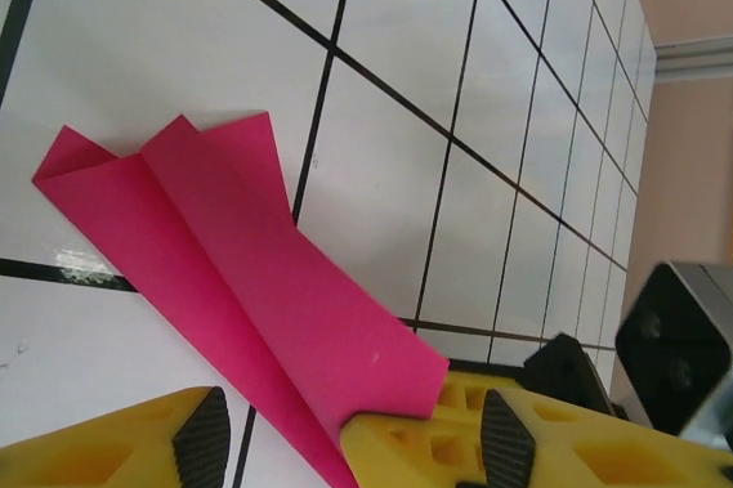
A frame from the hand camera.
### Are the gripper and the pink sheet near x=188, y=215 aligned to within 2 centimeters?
No.

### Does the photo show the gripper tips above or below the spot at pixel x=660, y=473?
Above.

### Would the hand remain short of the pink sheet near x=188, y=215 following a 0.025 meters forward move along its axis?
Yes.

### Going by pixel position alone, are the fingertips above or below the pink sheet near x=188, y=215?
Below.

